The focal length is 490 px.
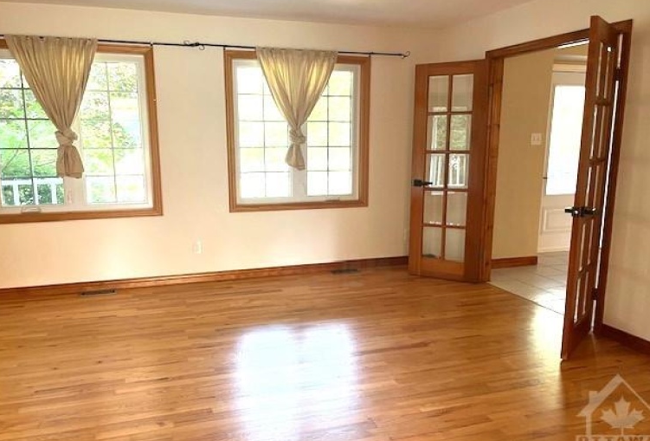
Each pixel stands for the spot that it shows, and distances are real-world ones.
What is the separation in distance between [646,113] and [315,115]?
9.30ft

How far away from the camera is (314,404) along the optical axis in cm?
262

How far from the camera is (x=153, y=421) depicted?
96.3 inches

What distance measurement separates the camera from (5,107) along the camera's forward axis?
4125mm

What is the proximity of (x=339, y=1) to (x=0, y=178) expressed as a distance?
3299 mm

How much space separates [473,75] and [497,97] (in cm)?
30

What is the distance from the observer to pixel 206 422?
244cm

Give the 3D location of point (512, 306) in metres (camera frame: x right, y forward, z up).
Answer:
(1.61, 4.21, -0.73)

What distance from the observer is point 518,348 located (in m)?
3.36

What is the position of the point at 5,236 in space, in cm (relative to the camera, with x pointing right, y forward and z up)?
(-281, 423, -15)

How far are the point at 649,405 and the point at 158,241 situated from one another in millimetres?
3967

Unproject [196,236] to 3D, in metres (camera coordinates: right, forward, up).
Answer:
(-1.26, 4.75, -0.15)

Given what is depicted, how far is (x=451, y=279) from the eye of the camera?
4.97 m

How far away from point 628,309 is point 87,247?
4.42m

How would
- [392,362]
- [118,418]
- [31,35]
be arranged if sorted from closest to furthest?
[118,418]
[392,362]
[31,35]

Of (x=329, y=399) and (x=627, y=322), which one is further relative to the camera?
(x=627, y=322)

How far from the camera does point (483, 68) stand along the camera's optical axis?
4.56m

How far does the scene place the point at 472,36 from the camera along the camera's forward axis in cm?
482

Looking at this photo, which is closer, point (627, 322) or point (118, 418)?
point (118, 418)

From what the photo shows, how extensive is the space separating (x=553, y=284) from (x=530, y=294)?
45cm

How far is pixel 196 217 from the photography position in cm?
472

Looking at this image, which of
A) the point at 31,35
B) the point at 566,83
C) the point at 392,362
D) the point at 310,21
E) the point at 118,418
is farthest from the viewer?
the point at 566,83

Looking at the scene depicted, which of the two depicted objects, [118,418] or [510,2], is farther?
[510,2]
